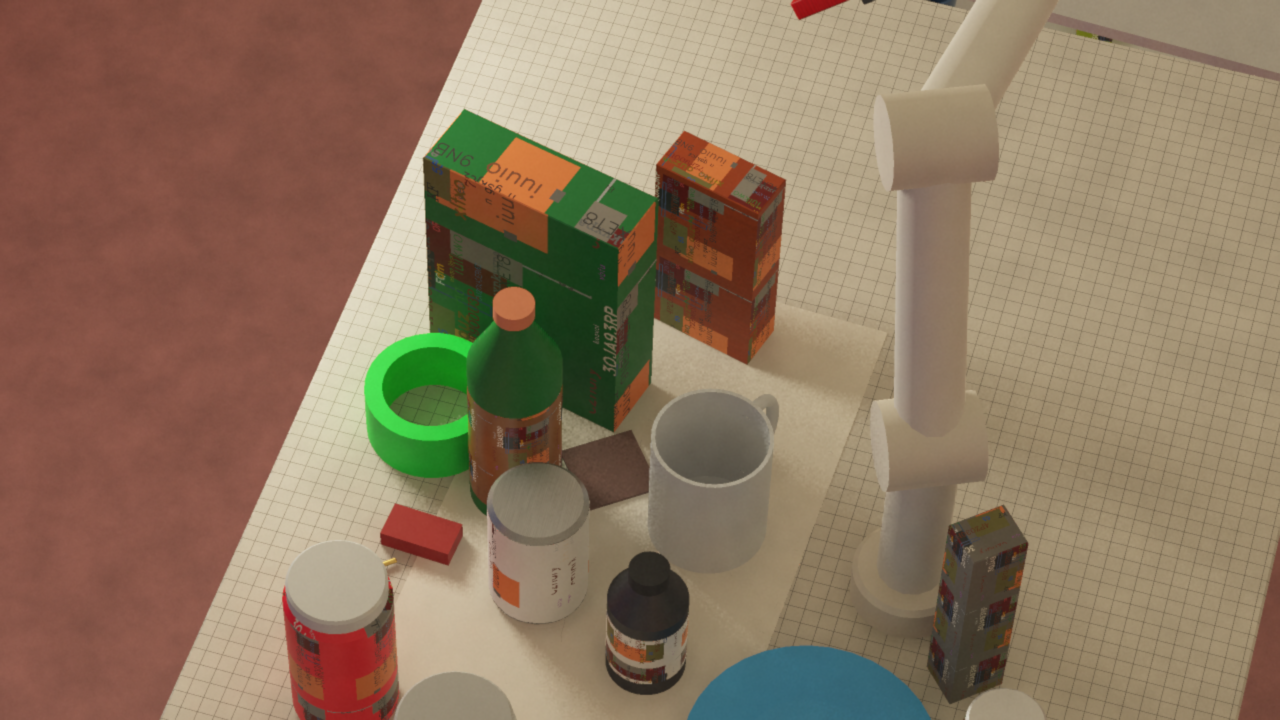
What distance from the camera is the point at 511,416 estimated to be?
2567mm

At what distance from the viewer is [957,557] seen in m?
2.467

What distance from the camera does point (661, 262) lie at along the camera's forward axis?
2740mm

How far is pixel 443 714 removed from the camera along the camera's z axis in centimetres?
240.2

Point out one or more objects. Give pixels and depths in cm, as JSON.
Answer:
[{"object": "can", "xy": [538, 542], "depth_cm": 253.4}, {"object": "box", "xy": [717, 246], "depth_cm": 268.4}]

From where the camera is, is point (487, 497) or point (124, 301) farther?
point (124, 301)

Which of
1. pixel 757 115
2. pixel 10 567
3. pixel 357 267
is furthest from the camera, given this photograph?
pixel 357 267

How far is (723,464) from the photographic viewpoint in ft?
8.813

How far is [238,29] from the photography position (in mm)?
4160

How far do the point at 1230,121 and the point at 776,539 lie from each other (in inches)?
22.77

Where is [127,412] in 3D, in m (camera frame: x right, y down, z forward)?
(-0.552, 0.057, 3.813)

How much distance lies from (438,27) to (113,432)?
683 mm

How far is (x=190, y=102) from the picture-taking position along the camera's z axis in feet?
13.413

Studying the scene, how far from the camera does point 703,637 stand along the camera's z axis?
2.616 m

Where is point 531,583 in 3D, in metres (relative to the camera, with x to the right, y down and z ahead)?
(-0.079, 0.162, 2.573)

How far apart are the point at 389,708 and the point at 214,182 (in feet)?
5.126

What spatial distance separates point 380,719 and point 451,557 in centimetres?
15.9

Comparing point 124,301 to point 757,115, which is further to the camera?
point 124,301
